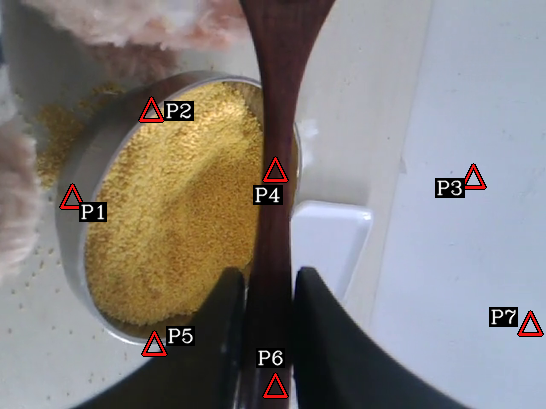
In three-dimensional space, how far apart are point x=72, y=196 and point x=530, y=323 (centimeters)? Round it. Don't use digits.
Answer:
Fifty-four centimetres.
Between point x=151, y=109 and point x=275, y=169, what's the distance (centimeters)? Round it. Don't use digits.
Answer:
Eight centimetres.
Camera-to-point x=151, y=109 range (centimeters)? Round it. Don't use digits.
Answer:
Sixteen centimetres.
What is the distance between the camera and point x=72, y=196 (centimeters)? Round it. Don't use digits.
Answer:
Sixteen centimetres.
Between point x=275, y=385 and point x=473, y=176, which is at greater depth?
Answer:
Point x=473, y=176.
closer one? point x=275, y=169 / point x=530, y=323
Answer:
Point x=275, y=169.
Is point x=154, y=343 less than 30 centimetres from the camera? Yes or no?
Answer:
Yes.
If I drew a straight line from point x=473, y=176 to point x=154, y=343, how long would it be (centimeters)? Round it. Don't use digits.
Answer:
Forty-three centimetres.
